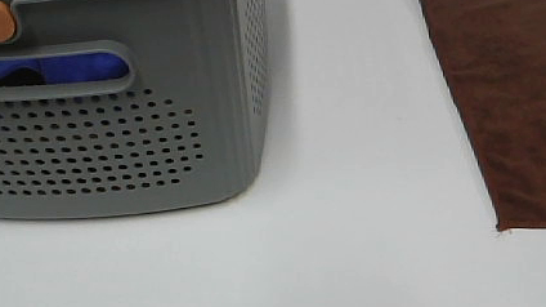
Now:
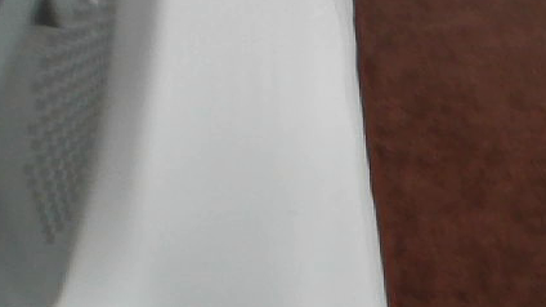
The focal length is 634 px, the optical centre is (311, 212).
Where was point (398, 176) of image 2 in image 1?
[471, 89]
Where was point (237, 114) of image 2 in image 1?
[349, 72]
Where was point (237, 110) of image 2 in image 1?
[349, 70]
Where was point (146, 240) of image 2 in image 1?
[301, 142]
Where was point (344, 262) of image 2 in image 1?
[440, 141]
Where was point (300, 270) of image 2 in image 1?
[409, 148]
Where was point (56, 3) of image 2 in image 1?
out of view
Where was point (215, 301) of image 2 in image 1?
[353, 169]
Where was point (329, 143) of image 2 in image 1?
[416, 79]
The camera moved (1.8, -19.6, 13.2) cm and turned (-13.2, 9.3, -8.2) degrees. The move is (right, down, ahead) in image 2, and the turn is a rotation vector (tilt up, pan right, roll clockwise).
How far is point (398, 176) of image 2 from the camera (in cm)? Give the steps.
Match in image 1: (471, 89)
Lens distortion: small
Without the rotation = (471, 89) rotated by (13.2, -9.3, 8.2) degrees = (399, -47)
Shift in y = -47 - 176 = -223 px
Pixels from centre = -47 - 212 = -259 px
Depth = (focal length × move down - pixels from centre × move ahead) / shift = (634 × (-19.6) - (-259) × 13.2) / (-223) = (-12426.4 - (-3418.8)) / (-223) = -9007.6 / (-223) = 40.4 cm
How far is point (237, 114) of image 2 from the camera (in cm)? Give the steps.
Match in image 1: (349, 72)
Lens distortion: small
Without the rotation = (349, 72) rotated by (13.2, -9.3, 8.2) degrees = (277, -92)
Shift in y = -92 - 114 = -206 px
Pixels from centre = -92 - 212 = -304 px
Depth = (focal length × move down - pixels from centre × move ahead) / shift = (634 × (-19.6) - (-304) × 13.2) / (-206) = (-12426.4 - (-4012.8)) / (-206) = -8413.6 / (-206) = 40.8 cm
